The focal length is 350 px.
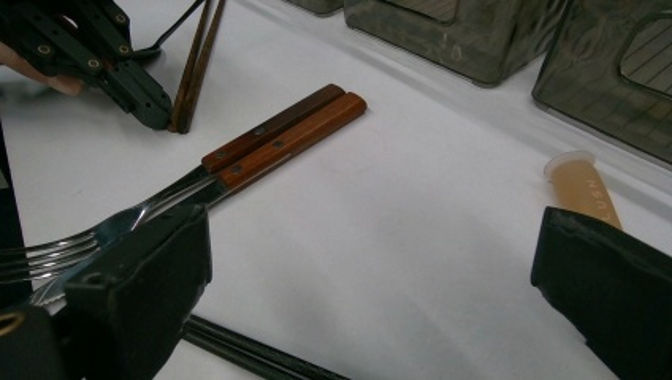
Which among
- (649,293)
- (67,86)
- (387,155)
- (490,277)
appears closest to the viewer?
(649,293)

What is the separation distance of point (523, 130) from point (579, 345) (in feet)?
0.376

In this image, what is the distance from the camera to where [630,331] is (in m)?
0.063

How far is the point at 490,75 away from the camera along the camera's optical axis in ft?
0.699

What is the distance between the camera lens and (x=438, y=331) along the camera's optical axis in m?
0.129

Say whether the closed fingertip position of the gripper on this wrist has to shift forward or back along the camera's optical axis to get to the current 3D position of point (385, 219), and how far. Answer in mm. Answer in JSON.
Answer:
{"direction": "forward", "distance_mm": 52}

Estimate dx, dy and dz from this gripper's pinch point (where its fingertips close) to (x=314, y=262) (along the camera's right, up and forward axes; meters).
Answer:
(-0.018, -0.026, 0.043)

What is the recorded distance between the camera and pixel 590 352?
0.119 m

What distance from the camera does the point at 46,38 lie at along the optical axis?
19.3 centimetres

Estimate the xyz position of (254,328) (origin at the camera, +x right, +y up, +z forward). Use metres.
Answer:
(-0.033, -0.056, 0.139)

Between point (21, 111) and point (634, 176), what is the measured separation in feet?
1.345

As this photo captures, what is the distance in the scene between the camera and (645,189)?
0.158 m

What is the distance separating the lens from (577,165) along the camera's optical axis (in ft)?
0.517

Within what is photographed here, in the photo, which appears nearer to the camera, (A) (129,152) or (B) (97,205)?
(B) (97,205)

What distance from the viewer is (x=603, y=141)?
0.180 meters

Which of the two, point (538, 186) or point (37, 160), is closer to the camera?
point (538, 186)

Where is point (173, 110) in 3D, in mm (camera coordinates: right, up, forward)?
(-114, 56, 240)

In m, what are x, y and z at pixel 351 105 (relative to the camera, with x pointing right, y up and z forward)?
(0.009, 0.051, 0.208)

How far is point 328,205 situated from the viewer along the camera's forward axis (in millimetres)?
174

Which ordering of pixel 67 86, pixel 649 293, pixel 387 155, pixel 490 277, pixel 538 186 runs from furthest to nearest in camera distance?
1. pixel 67 86
2. pixel 387 155
3. pixel 538 186
4. pixel 490 277
5. pixel 649 293

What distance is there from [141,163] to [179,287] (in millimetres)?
168

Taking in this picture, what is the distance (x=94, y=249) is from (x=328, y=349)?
0.409 ft

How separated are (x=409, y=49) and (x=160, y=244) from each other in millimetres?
234

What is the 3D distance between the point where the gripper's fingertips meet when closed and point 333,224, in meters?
0.056

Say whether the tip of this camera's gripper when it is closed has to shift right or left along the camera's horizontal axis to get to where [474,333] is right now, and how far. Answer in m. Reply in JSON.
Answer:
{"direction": "right", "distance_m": 0.043}
